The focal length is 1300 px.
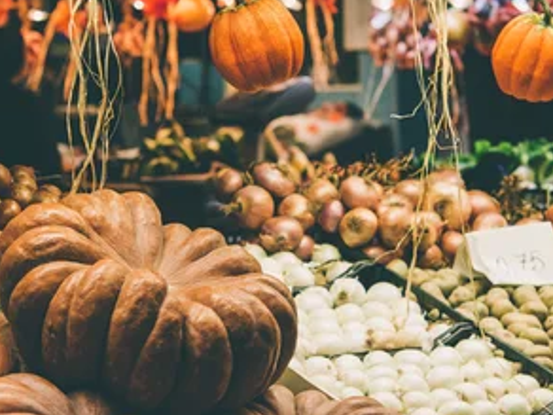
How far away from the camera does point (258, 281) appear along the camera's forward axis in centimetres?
311

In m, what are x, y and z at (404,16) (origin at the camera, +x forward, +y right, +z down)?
(8.40, 0.83, -1.24)

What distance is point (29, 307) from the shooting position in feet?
9.74

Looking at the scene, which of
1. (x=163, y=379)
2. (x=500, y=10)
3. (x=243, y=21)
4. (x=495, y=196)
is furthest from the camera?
(x=500, y=10)

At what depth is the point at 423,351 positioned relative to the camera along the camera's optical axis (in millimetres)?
4080

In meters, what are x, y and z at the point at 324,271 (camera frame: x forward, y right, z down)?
(4.69, 0.17, 0.23)

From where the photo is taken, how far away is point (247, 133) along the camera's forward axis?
8.24 metres

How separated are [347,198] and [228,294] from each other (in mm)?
2100

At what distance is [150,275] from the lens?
2947mm

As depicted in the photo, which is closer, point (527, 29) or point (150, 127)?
point (527, 29)

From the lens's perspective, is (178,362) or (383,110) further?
(383,110)

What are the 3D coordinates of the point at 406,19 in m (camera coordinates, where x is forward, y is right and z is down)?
(8.42, 0.84, -1.21)

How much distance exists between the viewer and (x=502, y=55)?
3963mm

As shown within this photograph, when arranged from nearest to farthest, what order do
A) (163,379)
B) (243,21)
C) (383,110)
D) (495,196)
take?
(163,379) → (243,21) → (495,196) → (383,110)

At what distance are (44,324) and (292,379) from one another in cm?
94

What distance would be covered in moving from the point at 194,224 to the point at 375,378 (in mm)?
1751

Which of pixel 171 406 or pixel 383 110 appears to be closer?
pixel 171 406

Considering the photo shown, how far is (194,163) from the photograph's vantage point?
24.4 feet

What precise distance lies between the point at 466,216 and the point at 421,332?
1.05 meters

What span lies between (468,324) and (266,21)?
4.10ft

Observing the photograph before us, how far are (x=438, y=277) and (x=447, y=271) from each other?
6 centimetres

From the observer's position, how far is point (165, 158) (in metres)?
7.56

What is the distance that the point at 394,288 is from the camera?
446cm
